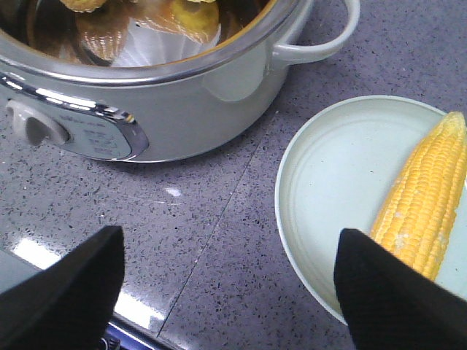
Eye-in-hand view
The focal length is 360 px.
### Seen from the camera, to align the gripper with the corn, should I move the corn right or left?
left

### Moving the corn away from the photo's centre by pushing: which side is the pusher on, left or right?
left

